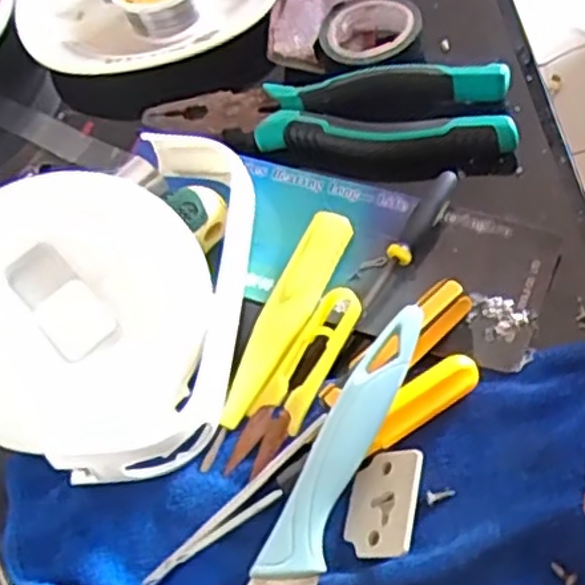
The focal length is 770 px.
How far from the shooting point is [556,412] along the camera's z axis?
0.304 m

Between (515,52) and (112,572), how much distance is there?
33.1 cm

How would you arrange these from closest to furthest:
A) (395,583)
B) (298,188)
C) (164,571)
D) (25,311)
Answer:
(395,583)
(164,571)
(25,311)
(298,188)

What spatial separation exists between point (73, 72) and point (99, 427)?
0.742 feet

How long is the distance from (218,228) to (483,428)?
0.157 meters

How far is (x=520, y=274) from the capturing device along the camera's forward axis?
1.135ft

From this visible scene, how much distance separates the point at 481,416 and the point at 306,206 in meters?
0.142

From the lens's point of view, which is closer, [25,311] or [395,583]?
[395,583]

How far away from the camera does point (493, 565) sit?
0.905 feet

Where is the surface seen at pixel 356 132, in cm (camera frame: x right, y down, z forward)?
(3.5, -8.2, 39.8)

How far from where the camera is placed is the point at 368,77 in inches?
16.40

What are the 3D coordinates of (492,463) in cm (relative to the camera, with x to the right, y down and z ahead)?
(8.1, 6.9, 30.2)

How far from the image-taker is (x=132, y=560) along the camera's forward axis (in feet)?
1.041

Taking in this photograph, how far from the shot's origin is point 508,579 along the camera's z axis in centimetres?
27.5

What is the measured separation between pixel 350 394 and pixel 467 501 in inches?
2.47

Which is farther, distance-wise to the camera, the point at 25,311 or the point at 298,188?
the point at 298,188

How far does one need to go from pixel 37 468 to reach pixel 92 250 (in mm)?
92

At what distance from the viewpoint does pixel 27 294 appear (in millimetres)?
354

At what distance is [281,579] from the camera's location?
0.284 meters

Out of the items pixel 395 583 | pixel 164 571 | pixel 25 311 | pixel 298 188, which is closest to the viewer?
pixel 395 583

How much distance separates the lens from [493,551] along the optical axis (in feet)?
0.910

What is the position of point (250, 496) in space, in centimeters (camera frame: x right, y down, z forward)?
(-1.5, 8.1, 31.5)
